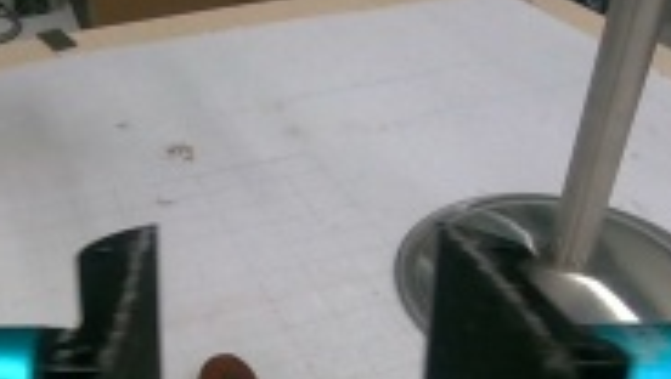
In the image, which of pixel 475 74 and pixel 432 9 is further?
pixel 432 9

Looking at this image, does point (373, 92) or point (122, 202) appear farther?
point (373, 92)

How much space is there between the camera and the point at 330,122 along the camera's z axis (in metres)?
0.513

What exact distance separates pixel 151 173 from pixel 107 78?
0.141 meters

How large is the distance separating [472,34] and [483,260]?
1.861ft

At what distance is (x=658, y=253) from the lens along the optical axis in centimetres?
39.6

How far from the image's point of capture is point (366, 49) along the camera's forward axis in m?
0.614

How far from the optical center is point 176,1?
196.7 centimetres

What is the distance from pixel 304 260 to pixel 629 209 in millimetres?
174

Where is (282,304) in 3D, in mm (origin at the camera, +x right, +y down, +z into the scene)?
(-25, 52, 358)

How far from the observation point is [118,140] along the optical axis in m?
0.483

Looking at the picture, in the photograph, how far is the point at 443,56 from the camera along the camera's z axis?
603 mm

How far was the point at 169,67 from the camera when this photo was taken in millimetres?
577

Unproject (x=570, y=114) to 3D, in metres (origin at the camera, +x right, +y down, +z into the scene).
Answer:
(0.143, -0.045, 0.528)

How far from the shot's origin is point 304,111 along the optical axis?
0.522 metres

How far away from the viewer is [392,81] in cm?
56.5

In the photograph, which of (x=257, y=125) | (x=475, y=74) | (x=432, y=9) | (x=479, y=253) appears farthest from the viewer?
(x=432, y=9)

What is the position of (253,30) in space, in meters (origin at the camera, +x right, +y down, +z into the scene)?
(-0.067, -0.125, 0.637)

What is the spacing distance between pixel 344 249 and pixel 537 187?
122 mm

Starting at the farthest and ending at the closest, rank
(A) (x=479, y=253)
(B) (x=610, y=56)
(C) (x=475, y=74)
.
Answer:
(C) (x=475, y=74) → (B) (x=610, y=56) → (A) (x=479, y=253)

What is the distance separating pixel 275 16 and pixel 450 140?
0.262 metres

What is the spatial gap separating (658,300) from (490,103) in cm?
20.7

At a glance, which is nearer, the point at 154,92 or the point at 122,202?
the point at 122,202
